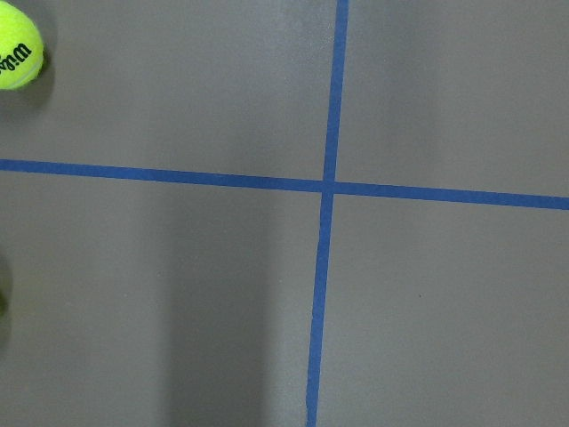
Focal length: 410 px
The camera's distance to the point at (232, 210) comes out to 351 mm.
The camera is separated from the point at (263, 76) by 350 mm.
From the viewpoint of this photo, the point at (24, 126) is 361 mm away.
In the real scene, the point at (263, 76) and the point at (24, 126) are separated by 216 mm, point to point.
The depth of the point at (241, 404) is 350 mm.
The camera's distance to the point at (238, 408) comes out to 350 mm.
The point at (172, 204) is at a depth of 353 mm.
The picture puts the point at (442, 28) at a depth of 341 mm.
